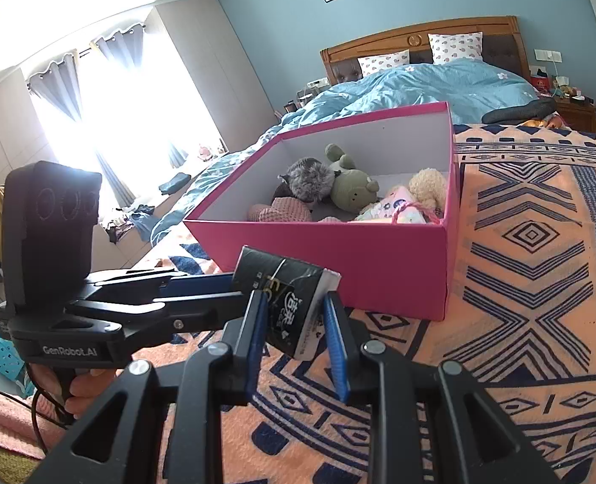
Operator: Roughly how far is the surface at column 120, row 223 from the surface at column 149, row 47 in the actual scene (metres)?
Robot: Roughly 1.80 meters
Operator: Need to know the nearer one: the surface at column 120, row 223 or the surface at column 440, row 67.
Robot: The surface at column 440, row 67
Operator: Depth reading at the surface at column 499, row 157 (metres)?
Robot: Roughly 0.29 meters
Operator: Estimate how far from the lens the surface at column 149, row 47 is. Measure in metres.
Robot: Roughly 1.74 meters
Operator: So how far away from us is the surface at column 438, row 291 in this picture (metres)?
Robot: Roughly 0.16 meters
Operator: please estimate depth for the surface at column 111, row 212
Measure in metres.
Robot: Roughly 1.85 meters
